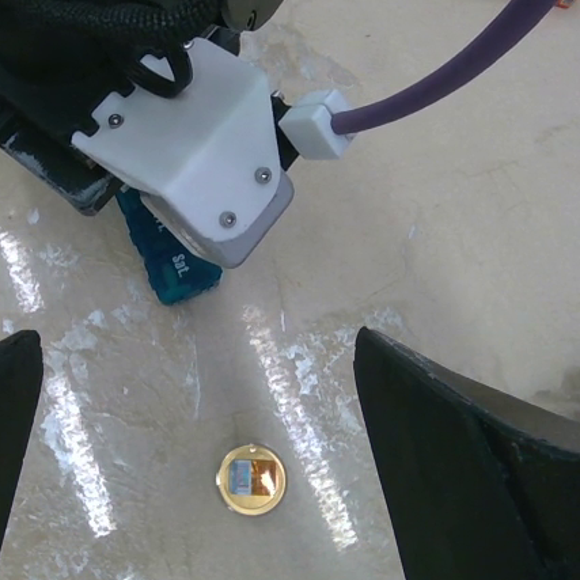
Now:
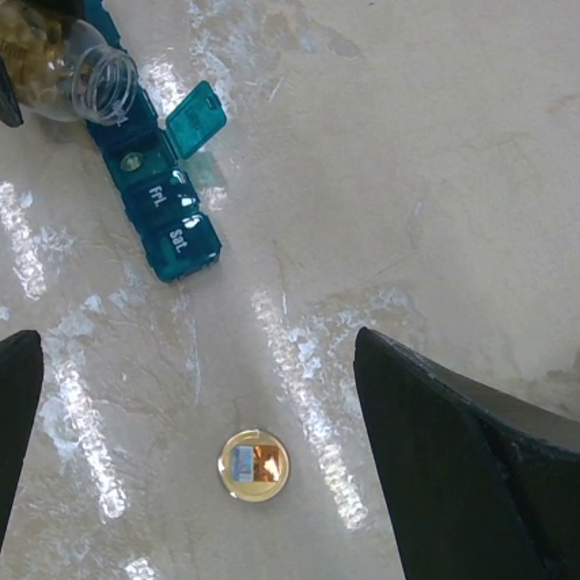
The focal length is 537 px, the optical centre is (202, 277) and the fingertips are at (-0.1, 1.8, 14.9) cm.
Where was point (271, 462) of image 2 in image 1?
[267, 476]
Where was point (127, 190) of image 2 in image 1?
[131, 215]
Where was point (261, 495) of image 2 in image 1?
[258, 508]
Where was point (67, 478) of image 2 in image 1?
[67, 490]
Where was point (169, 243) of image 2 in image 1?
[171, 268]
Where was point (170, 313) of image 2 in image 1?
[171, 329]
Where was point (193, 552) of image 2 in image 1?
[191, 565]
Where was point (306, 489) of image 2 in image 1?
[301, 504]
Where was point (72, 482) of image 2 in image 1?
[72, 494]
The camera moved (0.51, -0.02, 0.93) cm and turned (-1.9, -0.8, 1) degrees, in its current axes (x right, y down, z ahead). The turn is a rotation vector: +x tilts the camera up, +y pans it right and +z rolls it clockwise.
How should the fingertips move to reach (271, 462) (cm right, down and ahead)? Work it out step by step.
In image 1: (267, 476)
Lens distortion: small
Corrected for the turn = (267, 476) rotated by (1.9, 0.8, -1) degrees = (277, 455)
Shift in y = 455 - 462 = -7 px, too small to triangulate
Estimated depth: about 28.2 cm
Right of the camera = (x - centre x) * depth / focal length = (271 - 202) * 28.2 / 537 = 3.6 cm
Down from the camera = (y - centre y) * depth / focal length = (462 - 277) * 28.2 / 537 = 9.7 cm
Offset = (right, down, depth) - fingertips = (3.6, 9.7, 28.2) - (-0.1, 1.8, 14.9) = (3.7, 7.9, 13.3) cm
Between the fingers? no
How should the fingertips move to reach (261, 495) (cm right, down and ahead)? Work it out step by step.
In image 1: (258, 508)
Lens distortion: small
Corrected for the turn = (258, 508) rotated by (1.9, 0.8, -1) degrees = (269, 486)
Shift in y = 486 - 495 = -9 px, too small to triangulate
Estimated depth: about 28.0 cm
Right of the camera = (x - centre x) * depth / focal length = (261 - 202) * 28.0 / 537 = 3.1 cm
Down from the camera = (y - centre y) * depth / focal length = (495 - 277) * 28.0 / 537 = 11.4 cm
Offset = (right, down, depth) - fingertips = (3.1, 11.4, 28.0) - (-0.1, 1.8, 14.9) = (3.2, 9.6, 13.1) cm
Between the fingers? no
